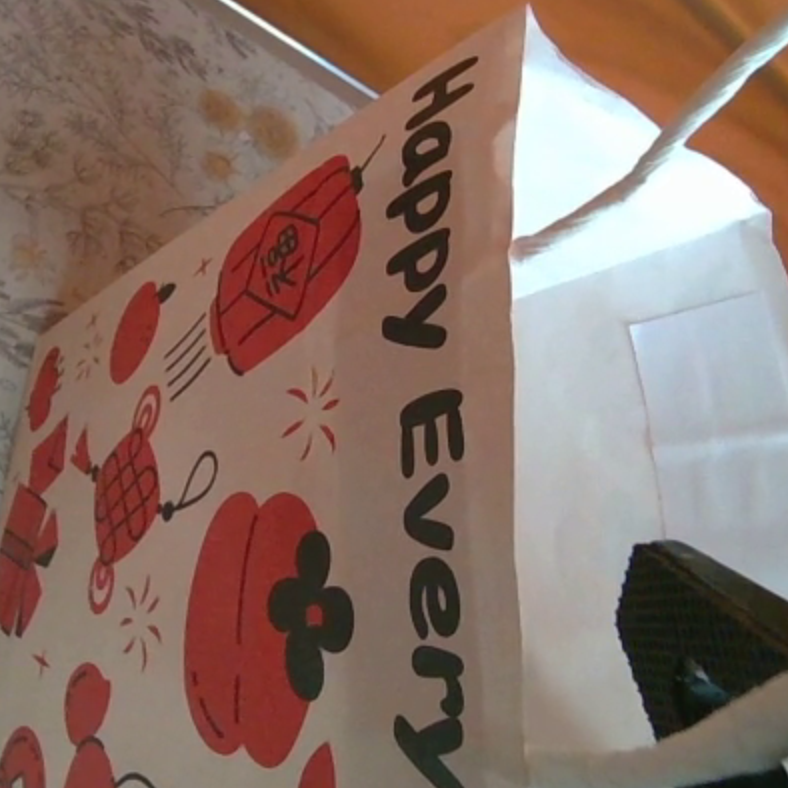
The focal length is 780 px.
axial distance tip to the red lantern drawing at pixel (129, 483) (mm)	108
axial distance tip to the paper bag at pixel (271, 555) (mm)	53
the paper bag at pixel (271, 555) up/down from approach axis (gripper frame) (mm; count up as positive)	-47
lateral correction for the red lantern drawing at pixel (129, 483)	left
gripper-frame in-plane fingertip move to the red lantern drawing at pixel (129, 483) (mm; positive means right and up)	[-48, -72]
